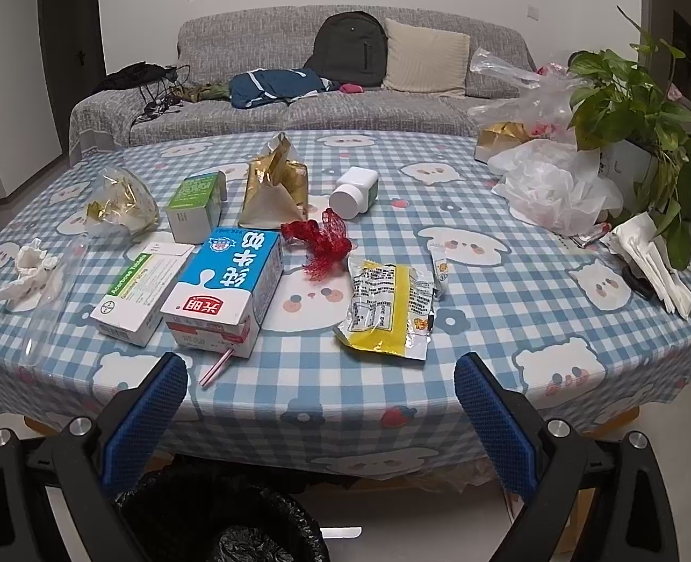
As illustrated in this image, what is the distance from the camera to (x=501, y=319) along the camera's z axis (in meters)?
0.273

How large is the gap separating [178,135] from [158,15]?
1142 mm

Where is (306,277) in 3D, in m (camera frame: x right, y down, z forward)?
(-0.036, -0.003, 0.307)

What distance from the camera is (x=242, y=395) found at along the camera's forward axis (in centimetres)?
21.3

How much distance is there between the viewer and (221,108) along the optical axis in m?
1.057

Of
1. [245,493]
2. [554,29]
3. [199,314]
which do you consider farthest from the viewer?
[554,29]

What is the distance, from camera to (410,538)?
47.0cm

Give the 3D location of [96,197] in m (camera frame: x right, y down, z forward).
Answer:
(-0.288, -0.094, 0.296)

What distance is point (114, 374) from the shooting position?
0.211 m

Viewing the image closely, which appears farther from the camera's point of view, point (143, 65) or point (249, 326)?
point (143, 65)

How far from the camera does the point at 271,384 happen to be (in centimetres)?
22.2

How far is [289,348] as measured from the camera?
0.246 metres

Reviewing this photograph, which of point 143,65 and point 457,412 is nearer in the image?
point 457,412

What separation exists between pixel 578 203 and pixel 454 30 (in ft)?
5.045

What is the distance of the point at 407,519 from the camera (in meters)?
0.499

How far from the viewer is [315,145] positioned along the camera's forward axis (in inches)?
22.81

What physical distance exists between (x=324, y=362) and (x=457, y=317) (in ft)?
0.398

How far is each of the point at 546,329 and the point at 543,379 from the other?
0.059 metres

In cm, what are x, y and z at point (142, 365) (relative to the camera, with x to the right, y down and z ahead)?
(-15.9, 7.0, 22.1)

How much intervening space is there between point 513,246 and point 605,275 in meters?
0.138

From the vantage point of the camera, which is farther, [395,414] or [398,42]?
[398,42]

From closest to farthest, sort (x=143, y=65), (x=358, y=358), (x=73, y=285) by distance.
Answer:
(x=358, y=358)
(x=73, y=285)
(x=143, y=65)

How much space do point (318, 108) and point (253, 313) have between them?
996 millimetres
